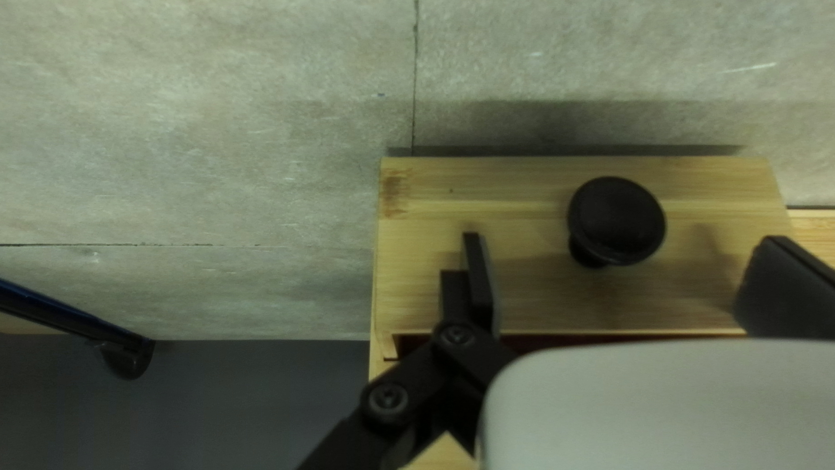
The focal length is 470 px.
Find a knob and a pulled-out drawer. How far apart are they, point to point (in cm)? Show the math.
Knob: at (620, 218), depth ≈ 15.9 cm
Pulled-out drawer: at (522, 192), depth ≈ 17.6 cm
Offset across the image ≈ 3.1 cm
Depth offset = 17.6 − 15.9 = 1.7 cm
Straight-line distance = √(offset across the image² + depth offset²) = √(3.1² + 1.7²) = 3.5 cm
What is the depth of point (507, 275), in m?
0.16
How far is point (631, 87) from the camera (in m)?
0.16
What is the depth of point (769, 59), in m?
0.15
